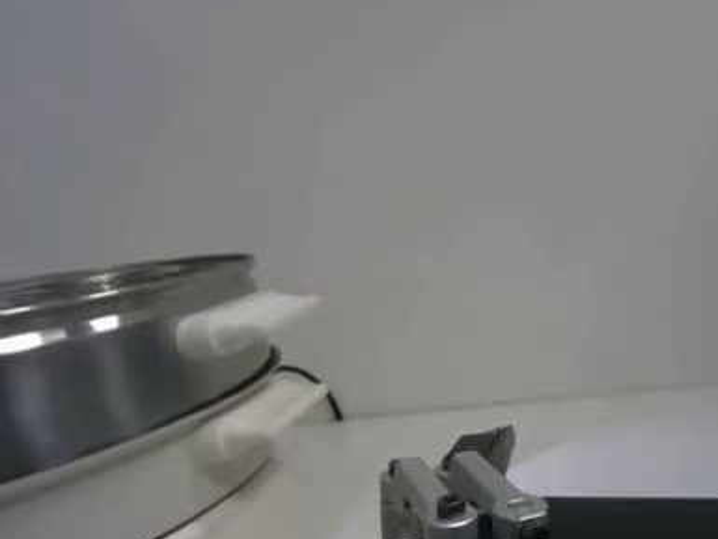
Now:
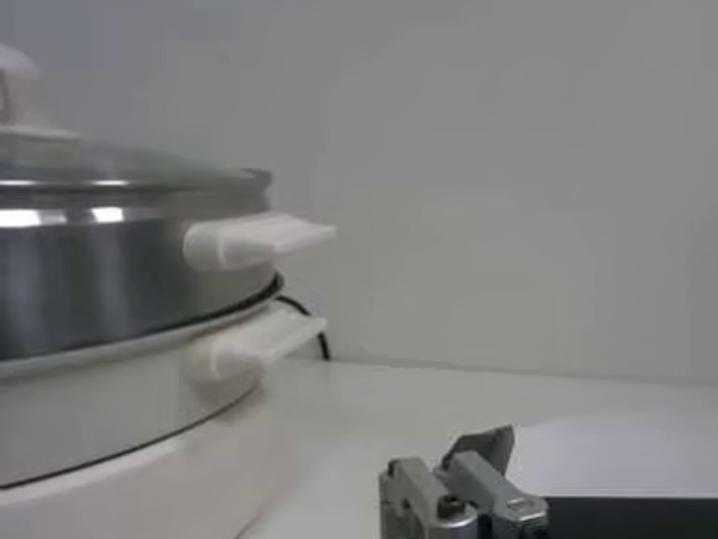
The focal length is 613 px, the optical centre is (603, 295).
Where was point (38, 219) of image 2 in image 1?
[40, 339]
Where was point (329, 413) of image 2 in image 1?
[344, 472]
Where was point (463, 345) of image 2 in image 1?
[465, 386]
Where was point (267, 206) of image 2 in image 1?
[254, 287]
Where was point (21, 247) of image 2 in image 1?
[27, 367]
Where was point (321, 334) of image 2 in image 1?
[330, 397]
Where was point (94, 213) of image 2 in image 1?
[91, 325]
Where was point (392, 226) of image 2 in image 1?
[379, 282]
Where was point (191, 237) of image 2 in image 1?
[182, 331]
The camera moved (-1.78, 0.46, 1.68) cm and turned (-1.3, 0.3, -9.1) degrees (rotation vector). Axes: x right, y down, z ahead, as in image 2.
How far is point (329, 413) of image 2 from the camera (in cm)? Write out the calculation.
In image 1: (344, 472)
Lens distortion: small
With the camera's turn undone = (344, 472) rotated by (1.3, -0.3, 9.1) degrees = (318, 414)
Parallax in x = 318 − 329 = -11 px
Pixels from centre = 318 − 603 = -285 px
Depth = (focal length × move right − pixels from centre × move ahead) ÷ parallax = (613 × (-1.78) − (-285) × 1.68) ÷ (-11) = (-1091.14 − (-478.8)) ÷ (-11) = -612.34 ÷ (-11) = 55.7 cm
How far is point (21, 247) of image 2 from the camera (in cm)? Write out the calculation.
In image 1: (27, 367)
Lens distortion: small
With the camera's turn undone = (27, 367) rotated by (1.3, -0.3, 9.1) degrees = (18, 261)
Parallax in y = 261 − 247 = 14 px
Pixels from centre = 261 − 295 = -34 px
Depth = (focal length × move down − pixels from centre × move ahead) ÷ parallax = (613 × 0.46 − (-34) × 1.68) ÷ 14 = (281.98 − (-57.12)) ÷ 14 = 339.1 ÷ 14 = 24.2 cm
